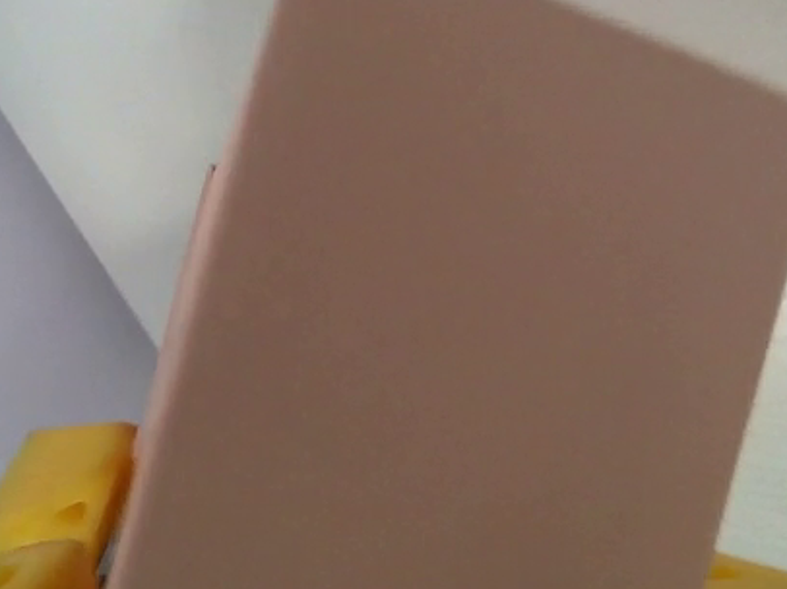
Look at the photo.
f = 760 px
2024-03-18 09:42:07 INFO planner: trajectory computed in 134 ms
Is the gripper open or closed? The gripper looks open, with its yellow fingers apart on either side of the large flat object.
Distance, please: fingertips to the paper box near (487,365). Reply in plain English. Something like 4.6 centimeters.
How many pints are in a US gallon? There are 8 US pints in a US gallon.
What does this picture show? A large, flat-sided object fills most of a close-up view, with yellow gripper fingers at the bottom edges and a pale background behind.
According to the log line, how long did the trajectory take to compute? The trajectory took 134 ms to compute.
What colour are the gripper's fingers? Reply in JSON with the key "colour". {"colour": "yellow"}
